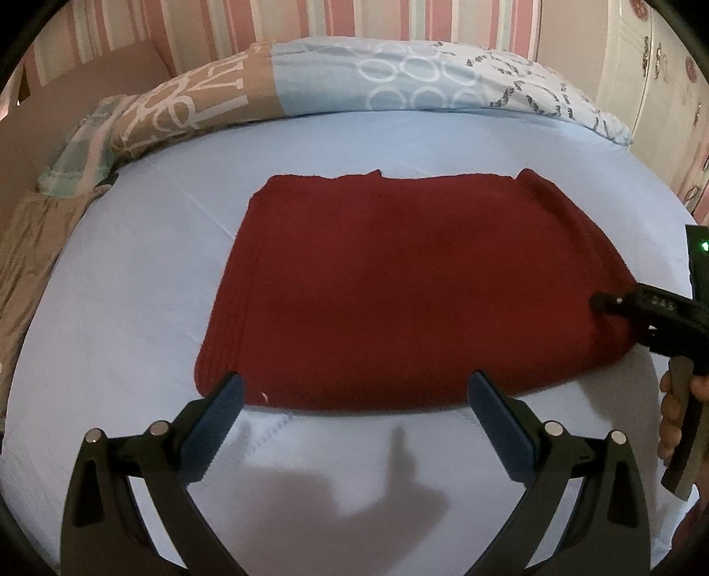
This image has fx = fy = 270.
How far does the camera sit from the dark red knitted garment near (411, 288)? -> 203 mm
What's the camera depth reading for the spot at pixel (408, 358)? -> 168 mm
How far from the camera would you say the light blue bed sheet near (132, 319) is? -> 235 mm
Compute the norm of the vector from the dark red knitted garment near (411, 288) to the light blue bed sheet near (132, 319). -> 300 mm
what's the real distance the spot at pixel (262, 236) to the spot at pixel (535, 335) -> 244 mm
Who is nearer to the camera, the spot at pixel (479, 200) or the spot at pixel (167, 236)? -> The spot at pixel (479, 200)
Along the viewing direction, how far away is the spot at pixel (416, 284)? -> 205 mm
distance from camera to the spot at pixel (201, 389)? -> 162 mm
